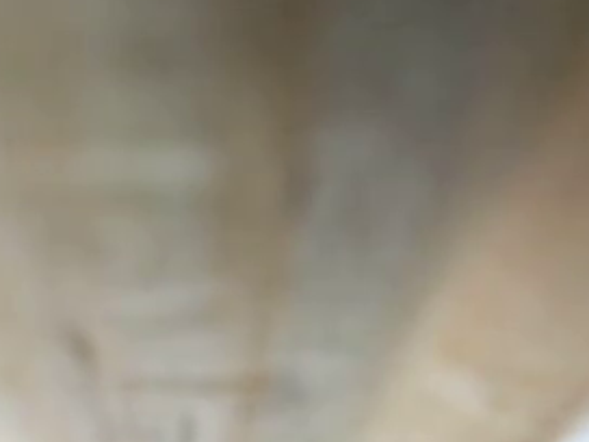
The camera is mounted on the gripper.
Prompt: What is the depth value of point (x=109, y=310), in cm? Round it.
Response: About 4 cm.

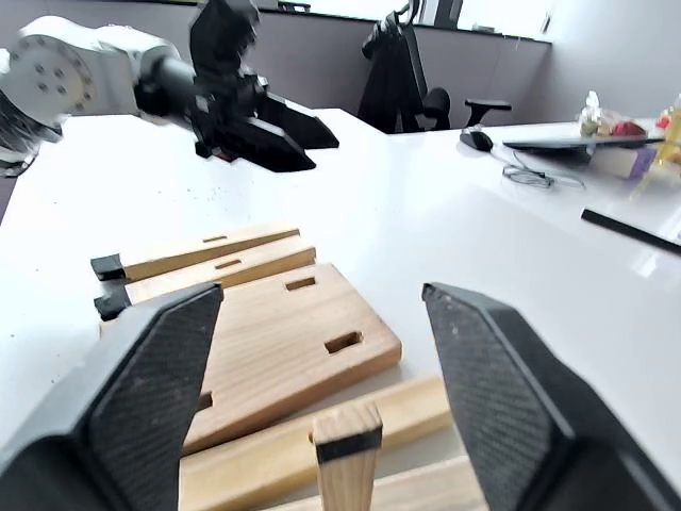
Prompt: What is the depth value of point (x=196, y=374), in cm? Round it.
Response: About 8 cm.

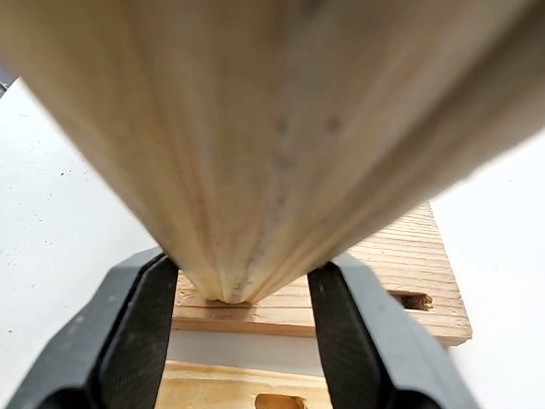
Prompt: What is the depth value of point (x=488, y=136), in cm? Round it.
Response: About 5 cm.

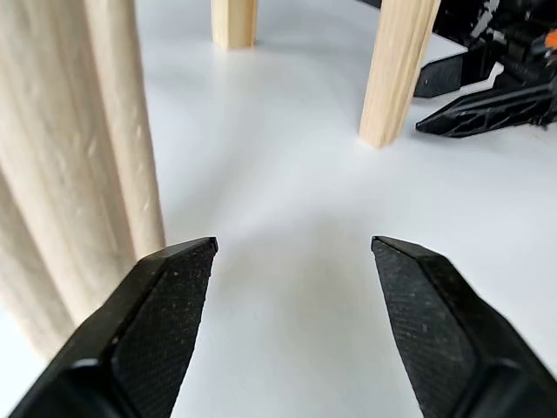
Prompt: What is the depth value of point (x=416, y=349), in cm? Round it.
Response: About 7 cm.

